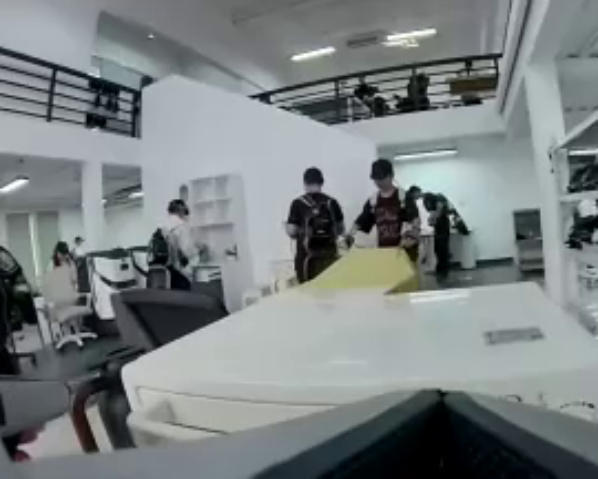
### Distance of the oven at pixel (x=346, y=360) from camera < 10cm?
No

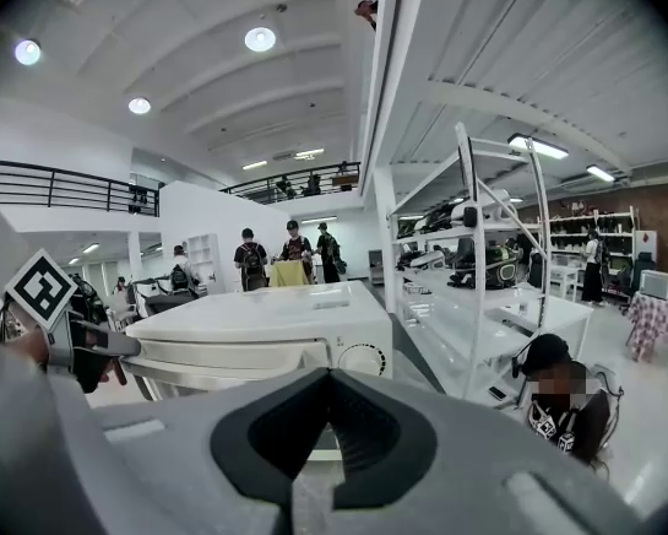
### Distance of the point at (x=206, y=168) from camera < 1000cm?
Yes

